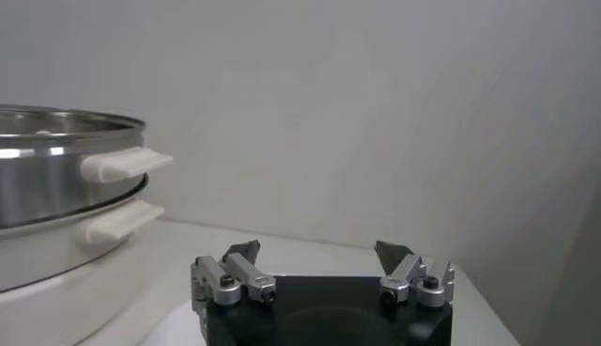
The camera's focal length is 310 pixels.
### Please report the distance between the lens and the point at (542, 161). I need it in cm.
Approximately 52.6 centimetres.

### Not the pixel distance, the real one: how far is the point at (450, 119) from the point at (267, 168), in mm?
Approximately 340 millimetres.

